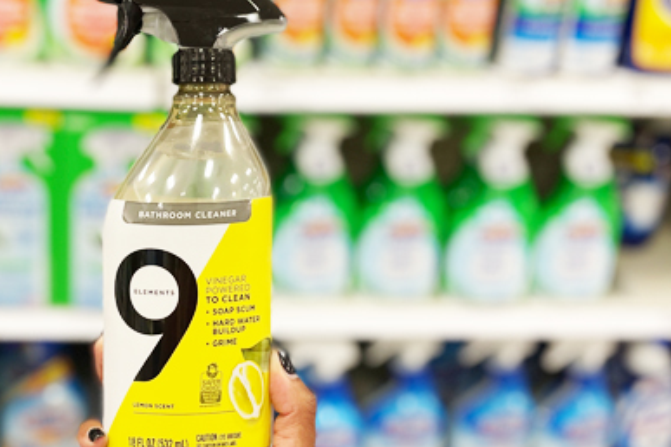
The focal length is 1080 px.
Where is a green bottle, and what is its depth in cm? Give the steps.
Pixel: (493, 213)
Endpoints: (482, 300), (503, 116)
Size in pixels = √((503 − 482)² + (300 − 116)²) = 185 px
Actual size ≈ 27.6 cm
Distance = focal length × actual size ÷ size in pixels = 1080 × 27.6 ÷ 185 = 161.1 cm
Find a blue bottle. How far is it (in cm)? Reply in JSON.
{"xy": [332, 411], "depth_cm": 167.0}
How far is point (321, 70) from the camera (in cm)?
154.3
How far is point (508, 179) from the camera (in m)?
1.581
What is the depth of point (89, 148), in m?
1.527
